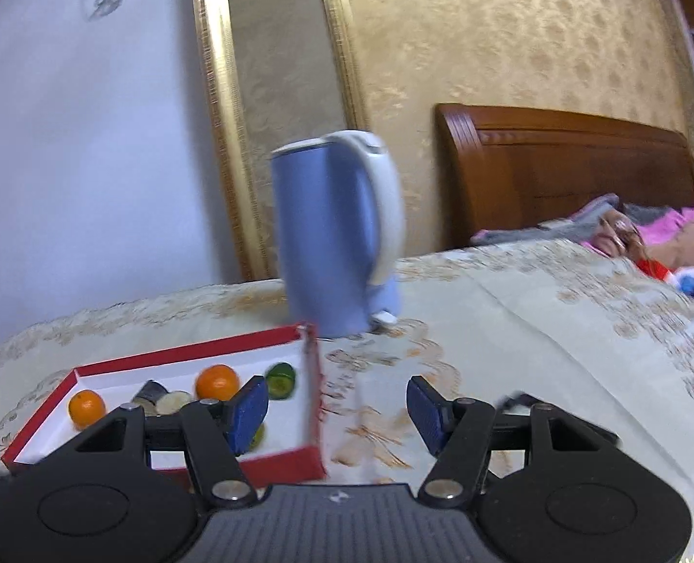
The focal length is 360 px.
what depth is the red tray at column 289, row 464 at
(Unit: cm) around 21.0 cm
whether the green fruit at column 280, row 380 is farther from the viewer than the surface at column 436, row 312 no
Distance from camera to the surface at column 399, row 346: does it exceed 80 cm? no
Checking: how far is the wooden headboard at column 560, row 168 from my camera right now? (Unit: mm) around 1052 mm
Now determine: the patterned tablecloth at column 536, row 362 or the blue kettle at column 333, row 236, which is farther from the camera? the blue kettle
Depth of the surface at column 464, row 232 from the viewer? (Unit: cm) around 104.2 cm
